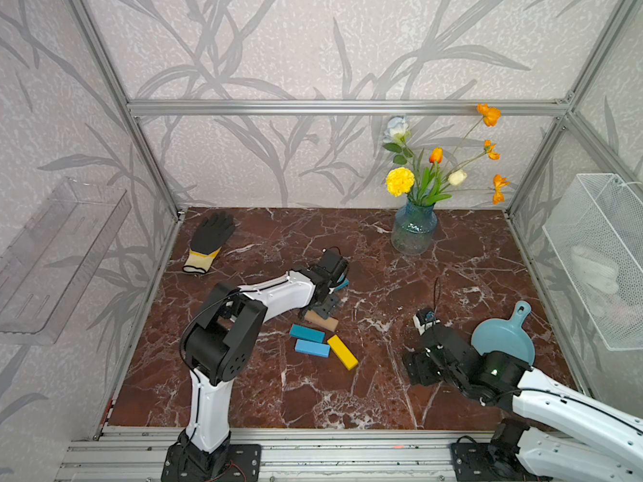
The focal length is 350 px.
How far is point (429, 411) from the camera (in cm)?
82.4
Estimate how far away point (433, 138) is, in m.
1.063
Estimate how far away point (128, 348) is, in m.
0.971
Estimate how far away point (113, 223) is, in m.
0.750
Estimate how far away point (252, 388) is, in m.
0.857
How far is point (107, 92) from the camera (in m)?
0.903
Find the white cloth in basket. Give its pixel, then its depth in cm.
(595, 272), 77.2 cm
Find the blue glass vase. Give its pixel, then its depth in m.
(413, 230), 1.027 m
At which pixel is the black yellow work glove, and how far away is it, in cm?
(212, 233), 115.8 cm
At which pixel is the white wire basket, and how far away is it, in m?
(618, 267), 0.781 m
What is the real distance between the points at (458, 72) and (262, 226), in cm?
73.3
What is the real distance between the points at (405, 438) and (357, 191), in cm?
74.8
